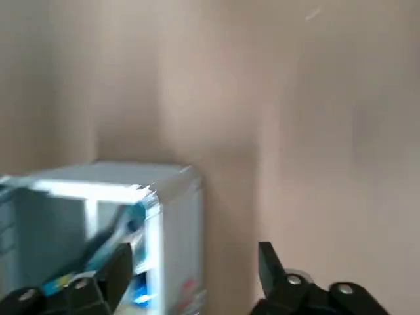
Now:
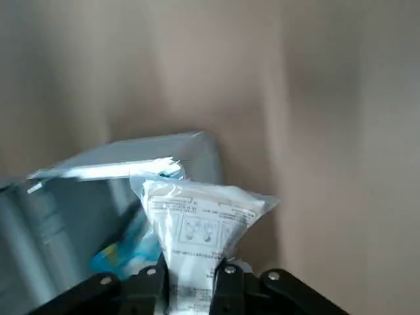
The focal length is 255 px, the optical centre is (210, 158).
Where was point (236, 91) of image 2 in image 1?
[232, 133]
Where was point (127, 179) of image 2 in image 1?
[100, 204]
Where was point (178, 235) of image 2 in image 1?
moved
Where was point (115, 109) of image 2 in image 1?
[107, 129]
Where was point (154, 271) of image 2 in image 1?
on the gripper
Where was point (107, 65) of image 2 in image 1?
[110, 85]
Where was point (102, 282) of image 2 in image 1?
on the gripper
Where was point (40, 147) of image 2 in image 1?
[20, 154]
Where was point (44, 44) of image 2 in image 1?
[53, 55]
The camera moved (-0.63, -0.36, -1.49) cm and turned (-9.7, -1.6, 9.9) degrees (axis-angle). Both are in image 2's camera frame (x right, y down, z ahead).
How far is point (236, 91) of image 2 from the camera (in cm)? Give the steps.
Same point in image 1: (232, 133)
Lens distortion: small
Corrected for the turn = (232, 133) rotated by (9.7, 1.6, -9.9) degrees = (231, 84)
Parallax in y = 84 − 91 = -7 px, too small to triangulate
Estimated depth ≈ 28.7 cm
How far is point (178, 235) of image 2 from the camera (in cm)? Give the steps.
Same point in image 1: it moved, so can't triangulate
Estimated depth ≈ 11.5 cm
